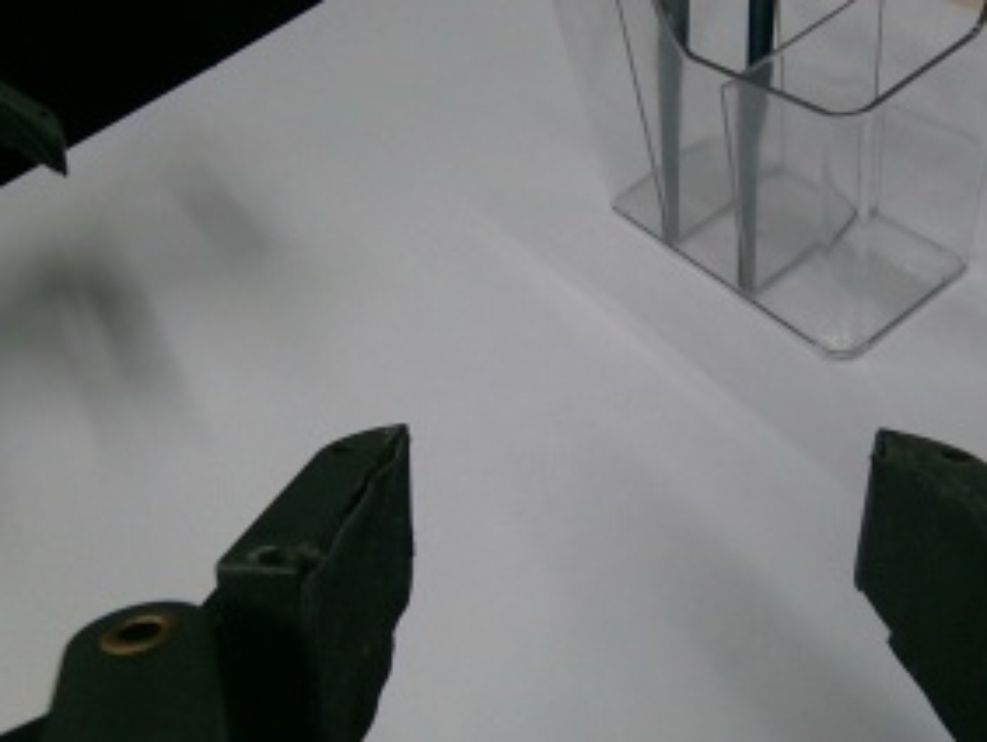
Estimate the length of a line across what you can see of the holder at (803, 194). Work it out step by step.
Actual span ≈ 12.4 cm
Opposite edges: (614, 180), (981, 180)
Apparent span = 981 - 614 = 367 px
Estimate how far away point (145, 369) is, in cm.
33.5
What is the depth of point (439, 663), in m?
0.214
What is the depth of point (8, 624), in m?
0.267
